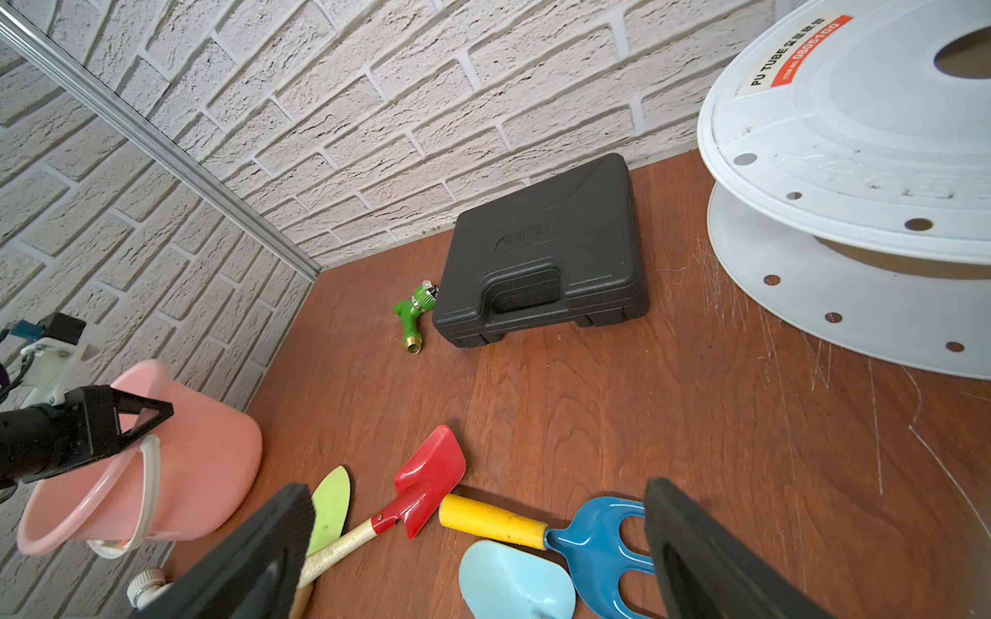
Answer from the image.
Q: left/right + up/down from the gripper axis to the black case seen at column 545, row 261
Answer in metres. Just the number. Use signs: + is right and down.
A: (0.063, 0.034)
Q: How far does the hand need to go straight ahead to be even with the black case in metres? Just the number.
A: 0.278
